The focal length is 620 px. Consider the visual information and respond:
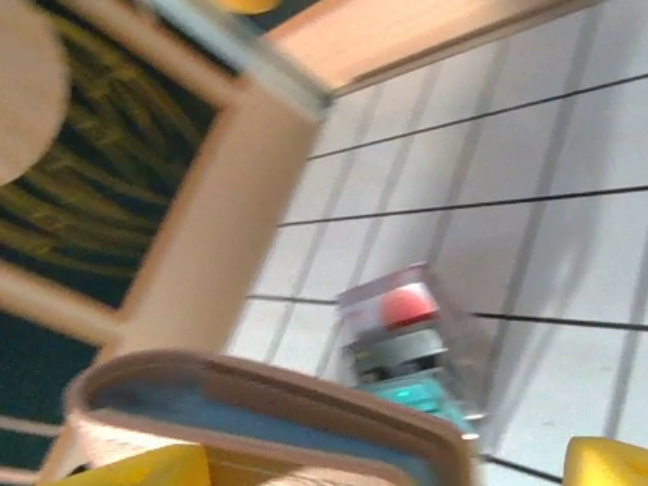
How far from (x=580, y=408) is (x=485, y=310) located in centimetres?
11.5

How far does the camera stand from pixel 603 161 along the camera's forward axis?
0.439m

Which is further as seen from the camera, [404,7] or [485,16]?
[404,7]

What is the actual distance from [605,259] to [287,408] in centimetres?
35.3

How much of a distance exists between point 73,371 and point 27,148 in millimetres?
263

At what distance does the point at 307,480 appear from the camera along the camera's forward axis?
0.086 m

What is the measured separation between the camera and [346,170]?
0.737 meters

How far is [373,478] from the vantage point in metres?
0.080

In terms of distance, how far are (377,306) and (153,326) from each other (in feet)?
1.409

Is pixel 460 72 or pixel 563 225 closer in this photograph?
pixel 563 225

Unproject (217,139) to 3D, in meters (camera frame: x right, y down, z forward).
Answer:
(-0.144, -0.141, 0.853)

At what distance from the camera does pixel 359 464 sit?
0.083 meters

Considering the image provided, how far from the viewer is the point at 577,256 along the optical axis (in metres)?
0.419

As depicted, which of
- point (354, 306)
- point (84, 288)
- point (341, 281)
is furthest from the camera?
point (84, 288)

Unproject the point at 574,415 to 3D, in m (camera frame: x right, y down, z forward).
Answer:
(0.154, 0.106, 0.366)

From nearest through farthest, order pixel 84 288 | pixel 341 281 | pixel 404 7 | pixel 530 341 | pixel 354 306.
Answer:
pixel 530 341, pixel 354 306, pixel 341 281, pixel 404 7, pixel 84 288

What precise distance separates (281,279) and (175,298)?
16.1 cm

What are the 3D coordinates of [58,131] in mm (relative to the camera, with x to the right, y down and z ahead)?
(-312, -131, 748)

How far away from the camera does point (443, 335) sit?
413 mm

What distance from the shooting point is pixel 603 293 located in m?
0.388

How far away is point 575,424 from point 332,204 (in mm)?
416

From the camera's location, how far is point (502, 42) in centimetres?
61.0

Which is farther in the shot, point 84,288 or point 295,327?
point 84,288
